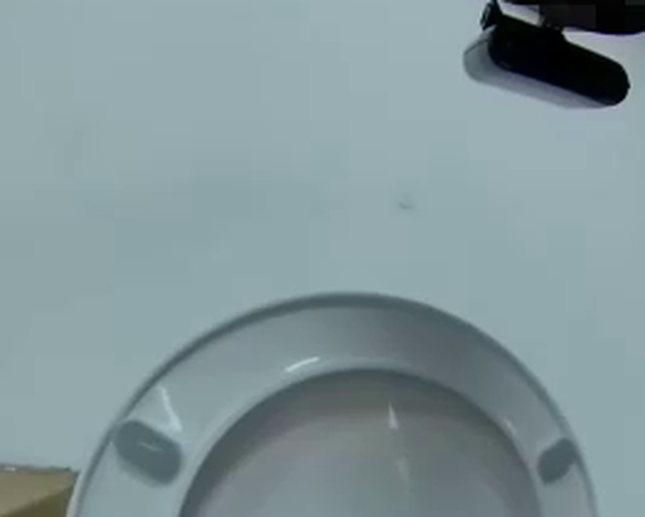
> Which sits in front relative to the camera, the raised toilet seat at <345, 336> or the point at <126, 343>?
The raised toilet seat at <345, 336>, it seems.
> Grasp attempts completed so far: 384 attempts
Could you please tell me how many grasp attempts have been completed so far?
384 attempts
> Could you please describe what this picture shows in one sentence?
A raised toilet seat with grey pads stands against a plain pale wall, with part of a brown object at the lower left and a dark device at the upper right.
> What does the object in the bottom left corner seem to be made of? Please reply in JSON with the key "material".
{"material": "cardboard"}
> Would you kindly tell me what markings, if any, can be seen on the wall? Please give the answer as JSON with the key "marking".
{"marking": "a small faint dark mark on an otherwise plain surface"}
